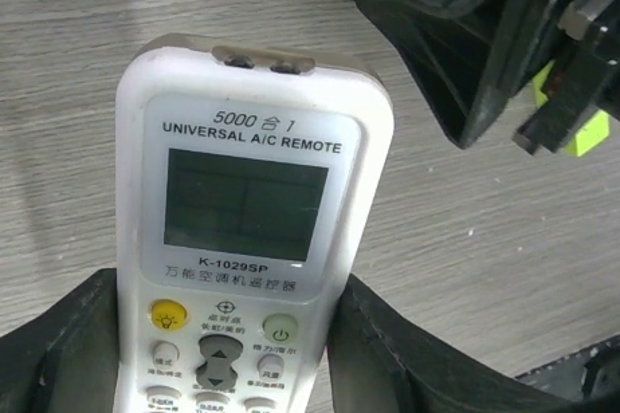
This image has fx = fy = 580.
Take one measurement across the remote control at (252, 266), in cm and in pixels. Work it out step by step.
True size: about 4.7 cm
Edge pixels: (119, 248), (346, 279)
Size in pixels = sqrt((346 - 119)^2 + (279 - 248)^2) = 229 px
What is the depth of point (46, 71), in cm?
20.6
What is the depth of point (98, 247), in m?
0.239
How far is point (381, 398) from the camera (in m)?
0.089
